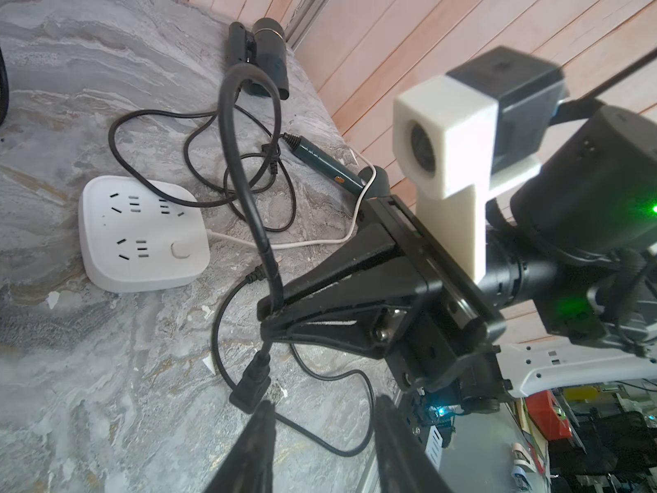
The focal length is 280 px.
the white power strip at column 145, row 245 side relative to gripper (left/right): Left
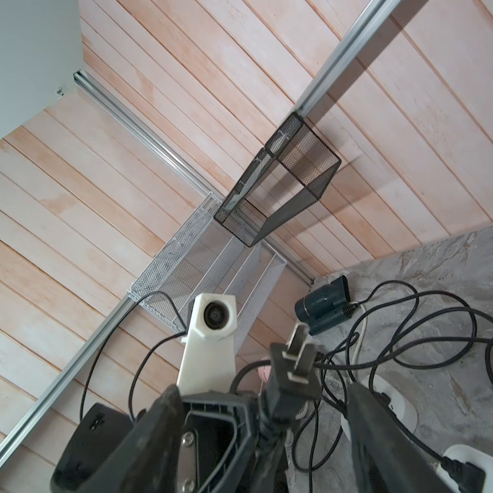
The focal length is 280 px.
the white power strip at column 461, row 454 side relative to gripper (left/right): Right
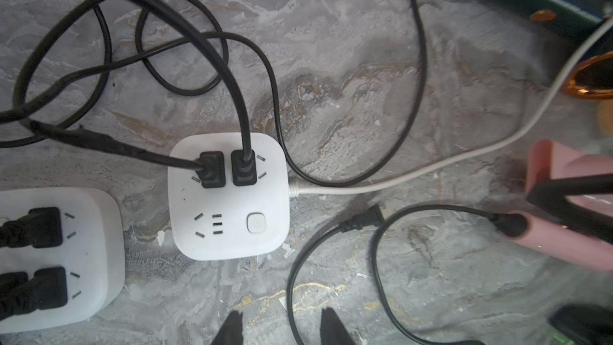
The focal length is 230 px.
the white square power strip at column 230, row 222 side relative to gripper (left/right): Left
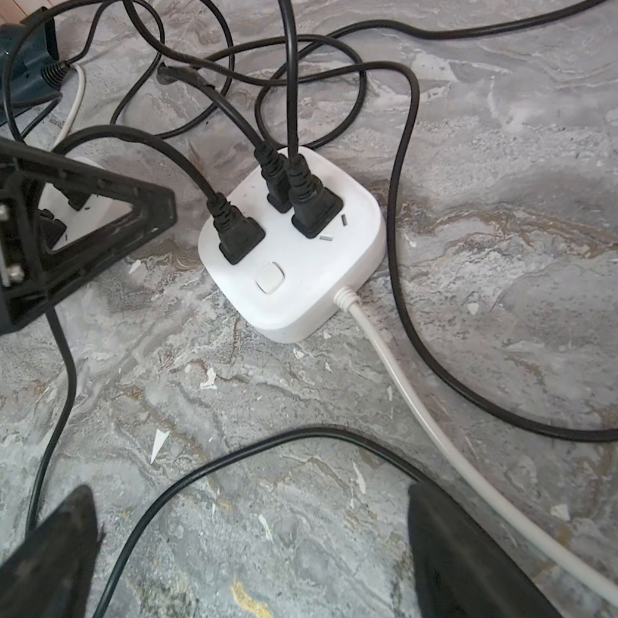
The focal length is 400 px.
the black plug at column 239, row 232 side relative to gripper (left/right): Left
